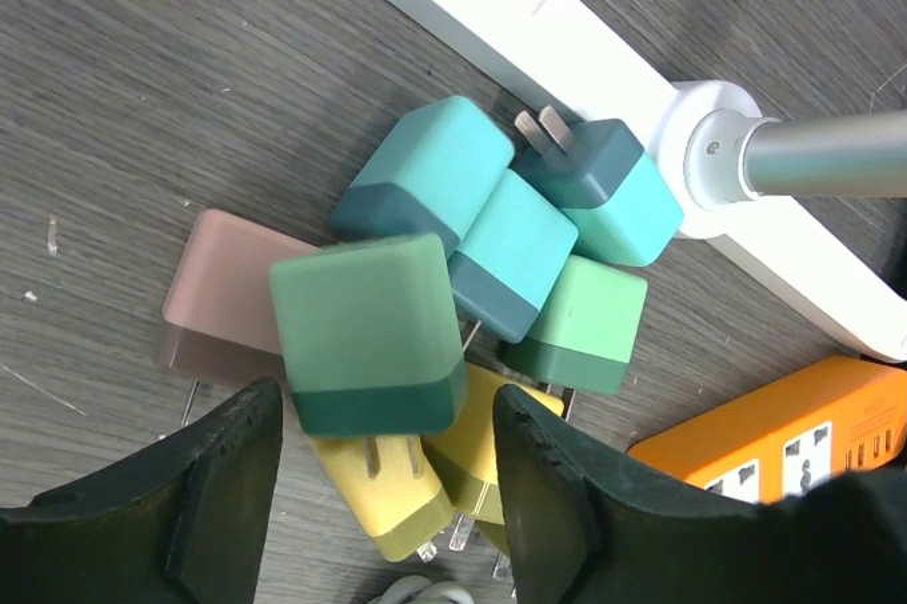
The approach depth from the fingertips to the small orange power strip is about 0.048 m.
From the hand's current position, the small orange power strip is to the right.
